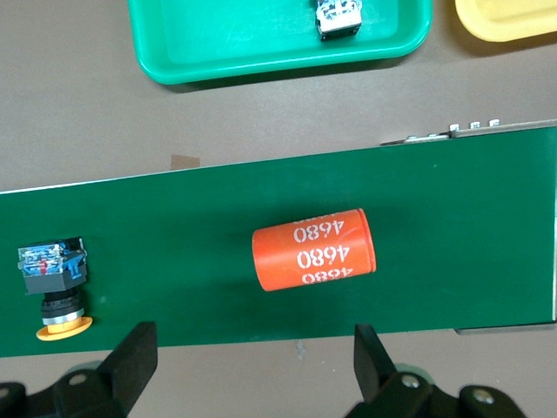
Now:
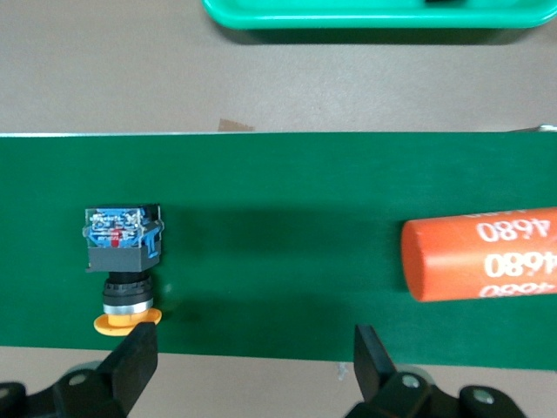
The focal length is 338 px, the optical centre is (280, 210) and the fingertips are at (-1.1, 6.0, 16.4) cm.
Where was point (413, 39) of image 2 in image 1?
[318, 72]
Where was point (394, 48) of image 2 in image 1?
[304, 80]
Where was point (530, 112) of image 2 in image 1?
[421, 120]
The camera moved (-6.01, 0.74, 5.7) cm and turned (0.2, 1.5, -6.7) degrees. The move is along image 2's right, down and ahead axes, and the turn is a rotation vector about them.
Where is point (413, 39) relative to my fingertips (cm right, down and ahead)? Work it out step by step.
Match in image 1: (318, 72)
Lens distortion: small
With the camera's turn undone = (318, 72) rotated by (-0.2, -1.5, 6.7) degrees = (325, 79)
Disparity in x = 325 - 413 = -88 px
Pixels from centre = 325 - 280 = 45 px
Depth = (focal length * move right - pixels from centre * move ahead) / disparity = (338 * (-6.01) - 45 * 5.7) / (-88) = (-2031.38 - 256.5) / (-88) = -2287.88 / (-88) = 26.0 cm
Right of the camera: about 10.4 cm
Down from the camera: about -13.3 cm
Offset = (right, down, depth) - fingertips = (10.4, -13.3, 26.0) - (-1.1, 6.0, 16.4) = (11.5, -19.3, 9.6) cm
Between the fingers? no
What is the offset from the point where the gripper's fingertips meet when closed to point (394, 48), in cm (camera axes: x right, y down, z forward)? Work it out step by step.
Match in image 1: (304, 80)
Lens distortion: small
With the camera's turn undone = (304, 80) rotated by (-0.2, -1.5, 6.7) degrees = (310, 85)
Disparity in x = 310 - 394 = -84 px
Pixels from centre = 310 - 280 = 30 px
Depth = (focal length * move right - pixels from centre * move ahead) / disparity = (338 * (-6.01) - 30 * 5.7) / (-84) = (-2031.38 - 171) / (-84) = -2202.38 / (-84) = 26.2 cm
Right of the camera: about 8.9 cm
Down from the camera: about -12.7 cm
Offset = (right, down, depth) - fingertips = (8.9, -12.7, 26.2) - (-1.1, 6.0, 16.4) = (10.0, -18.7, 9.8) cm
Between the fingers? no
